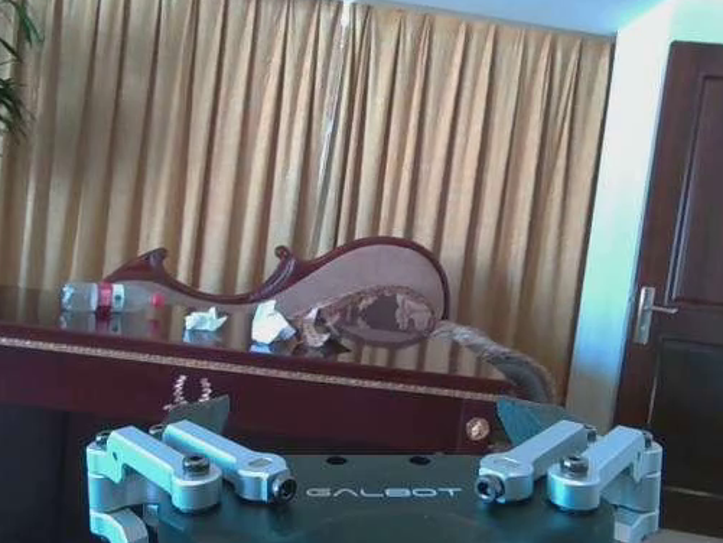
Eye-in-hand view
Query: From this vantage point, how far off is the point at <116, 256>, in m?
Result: approximately 3.05 m
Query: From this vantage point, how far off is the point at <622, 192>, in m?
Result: approximately 2.63 m
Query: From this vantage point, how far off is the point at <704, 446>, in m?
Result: approximately 2.35 m
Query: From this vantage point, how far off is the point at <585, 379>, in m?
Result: approximately 2.74 m
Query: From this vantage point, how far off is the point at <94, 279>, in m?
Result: approximately 3.03 m
